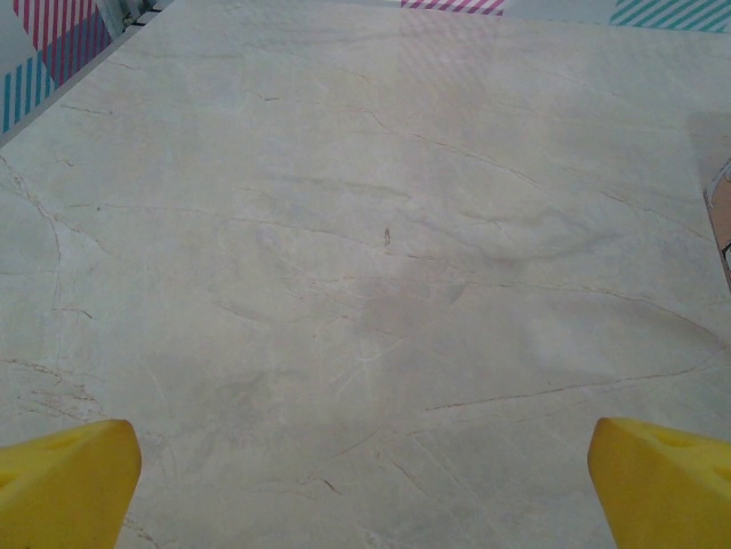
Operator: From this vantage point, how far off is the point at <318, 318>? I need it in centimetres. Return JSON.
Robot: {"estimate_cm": 17.6}
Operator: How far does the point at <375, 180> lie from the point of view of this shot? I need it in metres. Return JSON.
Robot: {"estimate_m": 0.228}
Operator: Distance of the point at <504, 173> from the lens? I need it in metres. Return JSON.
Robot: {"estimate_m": 0.231}
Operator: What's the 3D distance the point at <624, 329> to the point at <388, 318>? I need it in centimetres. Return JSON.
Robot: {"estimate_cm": 9.1}
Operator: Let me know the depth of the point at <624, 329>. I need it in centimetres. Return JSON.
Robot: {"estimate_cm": 17.2}
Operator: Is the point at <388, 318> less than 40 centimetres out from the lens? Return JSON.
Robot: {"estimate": true}
